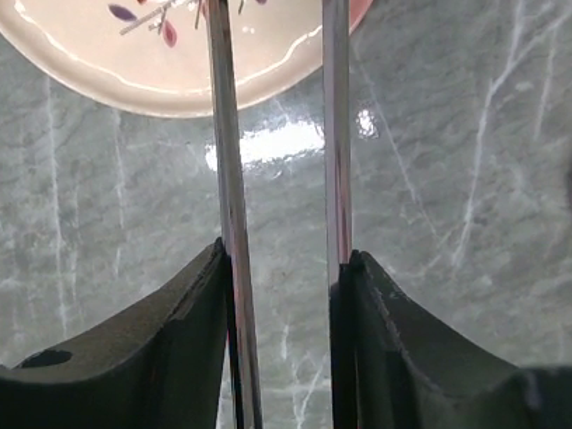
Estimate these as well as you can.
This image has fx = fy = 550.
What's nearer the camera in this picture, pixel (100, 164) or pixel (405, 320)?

pixel (405, 320)

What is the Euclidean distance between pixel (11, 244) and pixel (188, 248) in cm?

about 10.6 cm

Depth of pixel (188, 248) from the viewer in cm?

about 33.0 cm

